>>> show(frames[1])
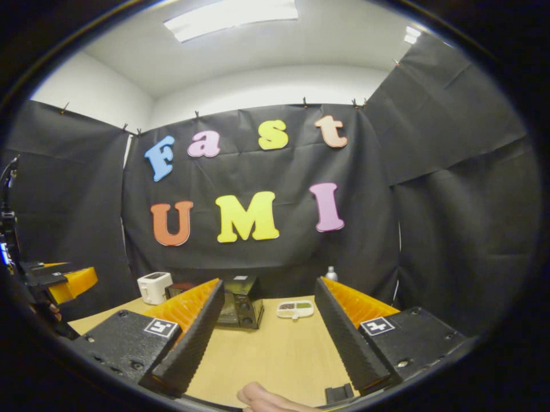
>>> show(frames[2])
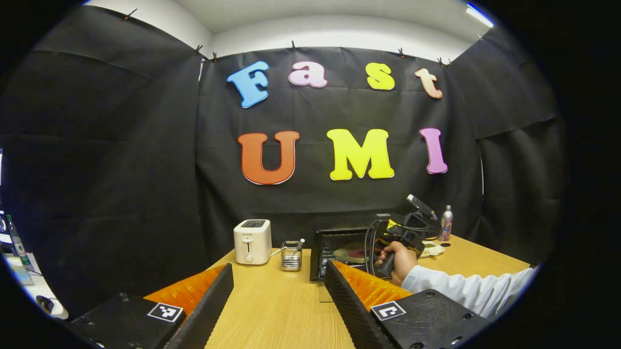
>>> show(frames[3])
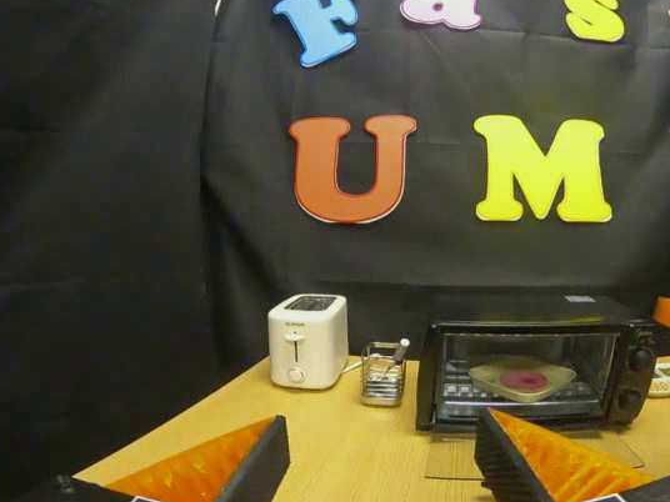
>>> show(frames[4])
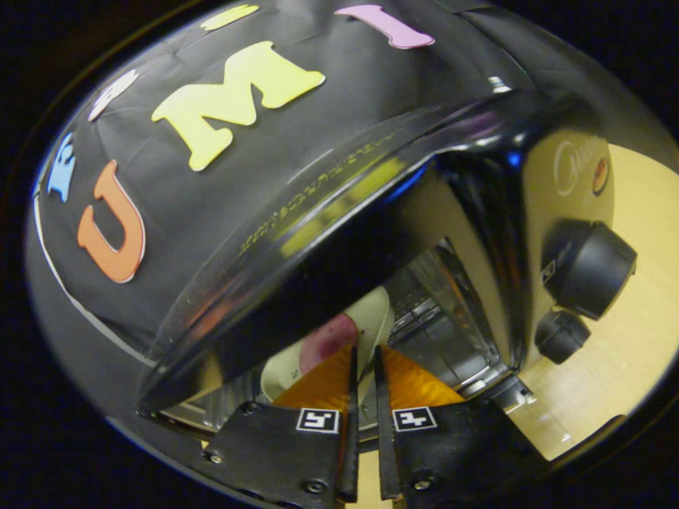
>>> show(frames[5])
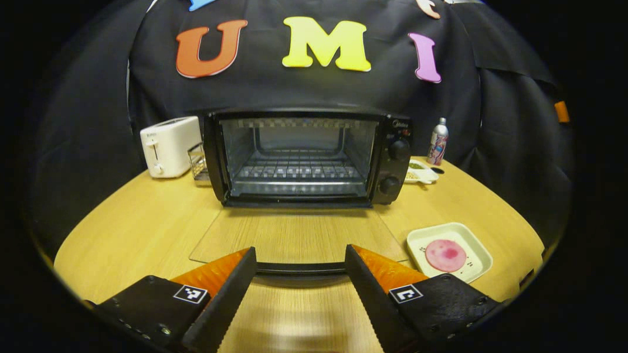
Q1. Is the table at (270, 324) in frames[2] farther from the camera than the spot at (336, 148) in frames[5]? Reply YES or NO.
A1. NO

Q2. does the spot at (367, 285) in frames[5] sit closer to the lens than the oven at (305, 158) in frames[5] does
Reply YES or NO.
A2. YES

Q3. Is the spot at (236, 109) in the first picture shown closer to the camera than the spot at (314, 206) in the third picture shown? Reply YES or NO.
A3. NO

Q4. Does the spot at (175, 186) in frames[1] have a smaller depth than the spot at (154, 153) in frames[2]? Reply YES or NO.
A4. NO

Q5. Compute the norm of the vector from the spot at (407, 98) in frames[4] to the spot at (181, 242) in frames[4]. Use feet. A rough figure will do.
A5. 2

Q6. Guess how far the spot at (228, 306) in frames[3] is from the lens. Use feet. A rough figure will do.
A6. 3

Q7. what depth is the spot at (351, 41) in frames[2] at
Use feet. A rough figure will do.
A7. 4

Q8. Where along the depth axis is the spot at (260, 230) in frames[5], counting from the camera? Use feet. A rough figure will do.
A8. 1

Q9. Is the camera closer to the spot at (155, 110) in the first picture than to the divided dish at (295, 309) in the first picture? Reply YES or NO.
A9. NO

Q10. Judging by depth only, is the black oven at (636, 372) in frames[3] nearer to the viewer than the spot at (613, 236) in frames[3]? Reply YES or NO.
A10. YES

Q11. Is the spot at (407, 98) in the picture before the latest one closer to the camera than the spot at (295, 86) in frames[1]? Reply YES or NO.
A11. YES

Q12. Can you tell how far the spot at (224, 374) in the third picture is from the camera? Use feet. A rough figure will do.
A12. 4

